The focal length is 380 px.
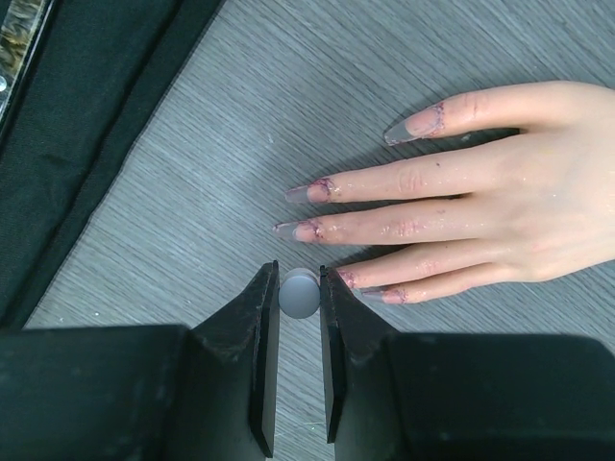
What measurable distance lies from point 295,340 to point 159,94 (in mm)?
137

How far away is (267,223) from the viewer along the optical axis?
7.23 inches

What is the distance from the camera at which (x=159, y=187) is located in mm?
177

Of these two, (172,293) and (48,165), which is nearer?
(48,165)

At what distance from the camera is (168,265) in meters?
0.187

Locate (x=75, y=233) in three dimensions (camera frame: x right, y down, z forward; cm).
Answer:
(-11.1, 0.2, 17.8)

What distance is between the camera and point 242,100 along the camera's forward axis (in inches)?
6.63

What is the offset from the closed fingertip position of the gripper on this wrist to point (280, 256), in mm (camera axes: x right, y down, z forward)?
(-12, -5, 39)

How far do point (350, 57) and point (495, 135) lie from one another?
77mm

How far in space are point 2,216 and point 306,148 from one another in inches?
5.56

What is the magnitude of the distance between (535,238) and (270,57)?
136 mm

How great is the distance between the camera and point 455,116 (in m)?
0.156

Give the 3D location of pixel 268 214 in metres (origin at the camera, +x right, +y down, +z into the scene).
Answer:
(-0.020, -0.007, 0.183)

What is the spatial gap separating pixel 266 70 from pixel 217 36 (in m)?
0.025

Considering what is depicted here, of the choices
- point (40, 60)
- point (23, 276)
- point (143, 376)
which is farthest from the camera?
point (23, 276)

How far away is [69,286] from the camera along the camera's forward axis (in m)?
0.188

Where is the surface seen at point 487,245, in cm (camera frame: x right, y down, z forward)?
(7.6, 0.7, 16.0)

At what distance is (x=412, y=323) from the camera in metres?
0.201

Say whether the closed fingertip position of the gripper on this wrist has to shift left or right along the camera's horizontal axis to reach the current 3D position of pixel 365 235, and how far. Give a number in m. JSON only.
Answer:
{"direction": "right", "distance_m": 0.028}

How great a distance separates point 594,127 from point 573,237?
44 mm

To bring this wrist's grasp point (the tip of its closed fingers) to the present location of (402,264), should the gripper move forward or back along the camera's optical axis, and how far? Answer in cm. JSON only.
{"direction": "forward", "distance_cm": 2.4}

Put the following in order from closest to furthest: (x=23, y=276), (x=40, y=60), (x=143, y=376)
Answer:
(x=143, y=376) < (x=40, y=60) < (x=23, y=276)

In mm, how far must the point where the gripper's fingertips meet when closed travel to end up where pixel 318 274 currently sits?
42

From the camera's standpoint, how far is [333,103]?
170 millimetres

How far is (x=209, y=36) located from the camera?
16.1 centimetres

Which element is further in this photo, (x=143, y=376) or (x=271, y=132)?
(x=271, y=132)
